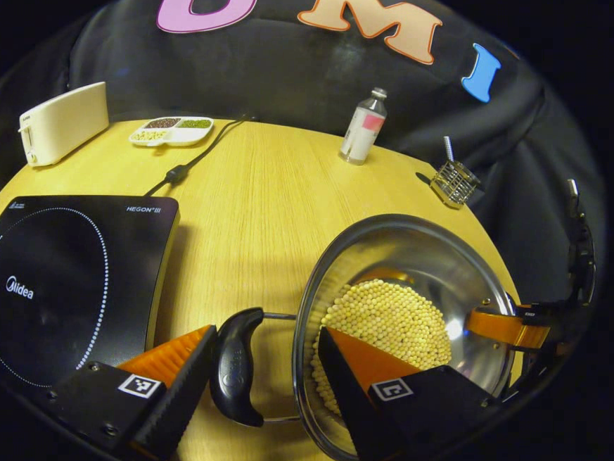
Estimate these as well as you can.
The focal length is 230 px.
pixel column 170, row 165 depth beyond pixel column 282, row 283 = 0.082m
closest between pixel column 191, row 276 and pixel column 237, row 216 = pixel column 191, row 276
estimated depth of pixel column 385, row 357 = 0.100m
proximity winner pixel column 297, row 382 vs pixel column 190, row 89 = pixel column 297, row 382
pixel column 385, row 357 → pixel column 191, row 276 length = 0.173m
